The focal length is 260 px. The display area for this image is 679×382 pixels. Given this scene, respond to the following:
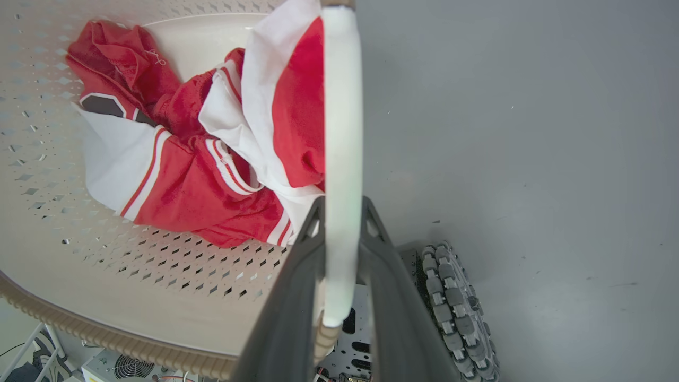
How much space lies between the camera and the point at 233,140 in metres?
0.195

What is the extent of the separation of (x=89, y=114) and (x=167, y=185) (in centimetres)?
10.6

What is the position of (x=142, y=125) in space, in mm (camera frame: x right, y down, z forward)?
(-175, -57, 232)

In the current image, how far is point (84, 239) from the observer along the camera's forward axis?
0.726 ft

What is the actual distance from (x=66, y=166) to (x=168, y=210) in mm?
109

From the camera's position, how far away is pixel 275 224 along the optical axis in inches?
9.65

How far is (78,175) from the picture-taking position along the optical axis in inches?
9.53

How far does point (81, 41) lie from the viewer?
9.50 inches

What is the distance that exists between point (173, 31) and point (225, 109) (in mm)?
145

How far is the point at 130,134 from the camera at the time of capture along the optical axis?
0.235 meters

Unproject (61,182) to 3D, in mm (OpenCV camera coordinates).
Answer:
(-255, -6, 231)

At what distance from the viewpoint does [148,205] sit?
23.6cm

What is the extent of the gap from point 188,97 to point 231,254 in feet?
0.482

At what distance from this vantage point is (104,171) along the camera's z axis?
24.2cm

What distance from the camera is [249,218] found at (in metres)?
0.246

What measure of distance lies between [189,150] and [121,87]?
0.099 m

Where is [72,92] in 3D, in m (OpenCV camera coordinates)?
(-0.261, -0.095, 0.246)

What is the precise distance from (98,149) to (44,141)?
1.61 inches
